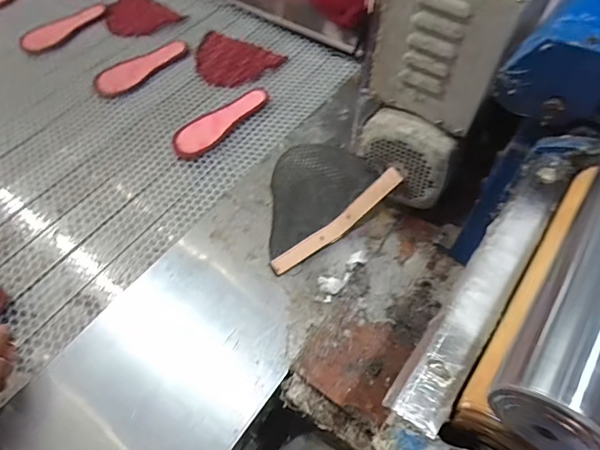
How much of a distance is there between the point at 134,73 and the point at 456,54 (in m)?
0.657

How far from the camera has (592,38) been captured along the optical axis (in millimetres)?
320

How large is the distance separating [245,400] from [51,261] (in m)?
0.382

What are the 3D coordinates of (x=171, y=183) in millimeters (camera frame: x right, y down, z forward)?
(-223, -72, 713)

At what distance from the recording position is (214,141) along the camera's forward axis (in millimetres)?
761

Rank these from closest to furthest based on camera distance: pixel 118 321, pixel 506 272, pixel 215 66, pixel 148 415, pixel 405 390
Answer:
pixel 405 390
pixel 506 272
pixel 148 415
pixel 118 321
pixel 215 66

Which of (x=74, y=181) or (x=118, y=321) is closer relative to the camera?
(x=118, y=321)

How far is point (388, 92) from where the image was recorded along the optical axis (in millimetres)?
529

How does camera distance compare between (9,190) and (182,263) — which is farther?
(9,190)

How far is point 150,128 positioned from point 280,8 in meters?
0.573

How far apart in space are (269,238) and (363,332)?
0.196 metres

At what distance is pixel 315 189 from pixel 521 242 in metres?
0.379

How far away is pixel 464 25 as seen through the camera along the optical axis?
41.8 cm

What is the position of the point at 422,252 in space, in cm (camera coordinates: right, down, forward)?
(17.7, 4.0, 59.3)

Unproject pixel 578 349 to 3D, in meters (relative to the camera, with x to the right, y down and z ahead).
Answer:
(0.131, 0.059, 0.194)

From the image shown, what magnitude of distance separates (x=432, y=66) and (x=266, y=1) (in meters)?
0.774

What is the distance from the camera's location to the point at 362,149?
0.579m

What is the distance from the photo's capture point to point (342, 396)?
18.89 inches

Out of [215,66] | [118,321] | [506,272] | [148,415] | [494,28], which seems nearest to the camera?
[506,272]

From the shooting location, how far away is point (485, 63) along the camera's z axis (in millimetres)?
431

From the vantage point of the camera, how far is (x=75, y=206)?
68.2 cm

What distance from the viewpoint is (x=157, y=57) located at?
0.880m

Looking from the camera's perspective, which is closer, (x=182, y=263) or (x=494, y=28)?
(x=494, y=28)
